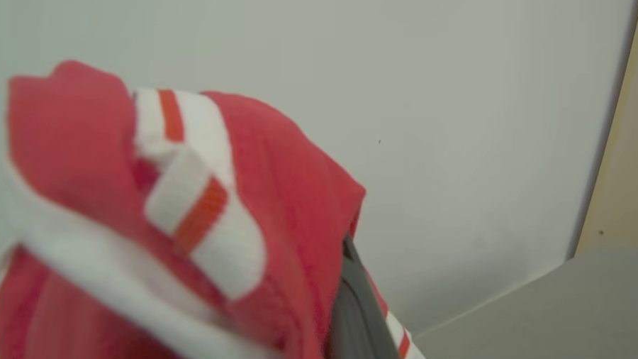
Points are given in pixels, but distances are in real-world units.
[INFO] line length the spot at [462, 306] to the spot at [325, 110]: 0.504 m.
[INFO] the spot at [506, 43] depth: 0.538 m.
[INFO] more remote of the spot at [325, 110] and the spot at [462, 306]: The spot at [462, 306].
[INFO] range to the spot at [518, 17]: 0.535 m.
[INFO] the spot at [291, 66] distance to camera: 0.406 m.
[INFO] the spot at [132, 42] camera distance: 0.331 m.
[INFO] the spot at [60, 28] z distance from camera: 0.304 m.
